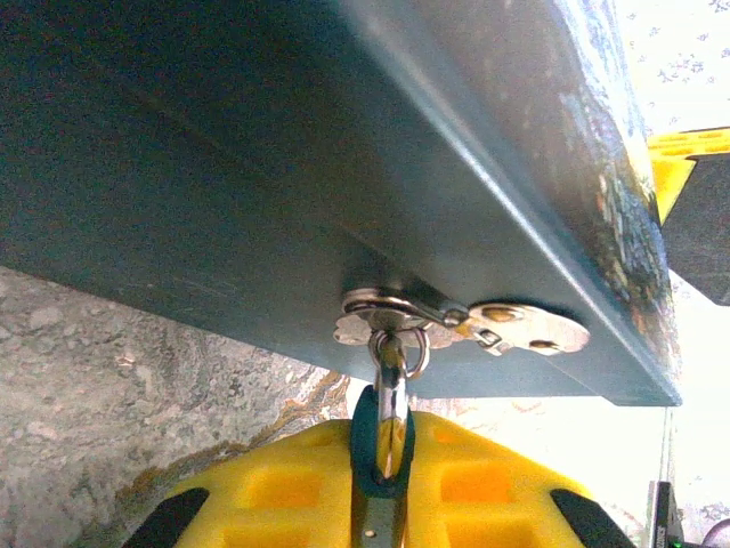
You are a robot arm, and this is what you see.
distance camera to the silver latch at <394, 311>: 67 millimeters
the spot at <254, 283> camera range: 69 millimeters
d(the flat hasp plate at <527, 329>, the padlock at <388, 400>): 24 millimeters
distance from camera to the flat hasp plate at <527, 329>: 60 millimeters
